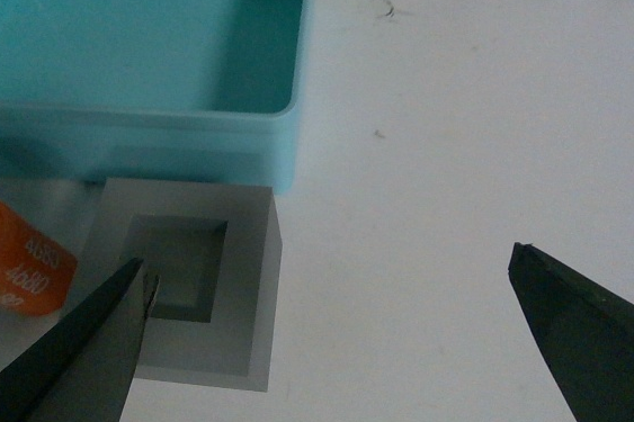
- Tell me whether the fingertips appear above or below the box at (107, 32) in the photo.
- below
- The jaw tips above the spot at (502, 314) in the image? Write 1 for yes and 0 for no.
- 1
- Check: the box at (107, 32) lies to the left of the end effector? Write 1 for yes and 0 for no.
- 1
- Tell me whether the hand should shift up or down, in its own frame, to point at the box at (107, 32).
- down
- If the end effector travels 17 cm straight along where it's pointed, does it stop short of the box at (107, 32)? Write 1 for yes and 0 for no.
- 1
